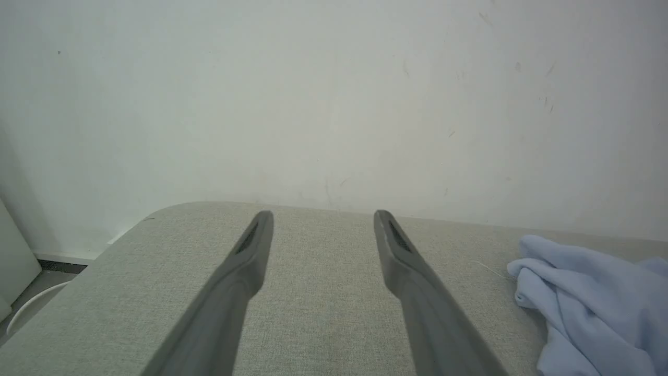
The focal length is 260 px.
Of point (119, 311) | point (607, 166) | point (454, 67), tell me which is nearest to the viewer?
point (119, 311)

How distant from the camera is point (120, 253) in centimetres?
31.9

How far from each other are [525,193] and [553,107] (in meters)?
0.192

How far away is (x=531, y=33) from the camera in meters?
0.431

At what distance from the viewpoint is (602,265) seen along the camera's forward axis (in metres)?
0.227

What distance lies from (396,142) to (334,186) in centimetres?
16.2

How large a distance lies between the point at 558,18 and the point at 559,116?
18.0 cm

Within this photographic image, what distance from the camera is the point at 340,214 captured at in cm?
43.8

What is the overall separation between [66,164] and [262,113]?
1.582 ft

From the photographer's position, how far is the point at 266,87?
1.595ft

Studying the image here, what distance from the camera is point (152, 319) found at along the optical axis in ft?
0.753

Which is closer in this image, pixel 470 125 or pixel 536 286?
pixel 536 286

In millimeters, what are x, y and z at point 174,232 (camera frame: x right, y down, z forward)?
(-217, 71, 356)

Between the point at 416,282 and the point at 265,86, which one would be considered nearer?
the point at 416,282

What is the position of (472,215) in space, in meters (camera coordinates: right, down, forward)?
(0.328, 0.080, 0.600)

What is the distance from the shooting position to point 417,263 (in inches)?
3.02

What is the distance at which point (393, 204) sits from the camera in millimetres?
592

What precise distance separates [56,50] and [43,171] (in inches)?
11.61

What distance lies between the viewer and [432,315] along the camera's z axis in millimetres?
62

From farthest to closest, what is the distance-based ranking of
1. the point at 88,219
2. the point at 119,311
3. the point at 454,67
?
1. the point at 88,219
2. the point at 454,67
3. the point at 119,311

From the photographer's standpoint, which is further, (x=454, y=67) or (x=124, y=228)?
(x=124, y=228)

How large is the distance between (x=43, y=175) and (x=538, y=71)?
1.081 metres

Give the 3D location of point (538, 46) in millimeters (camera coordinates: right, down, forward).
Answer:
(366, -239, 439)
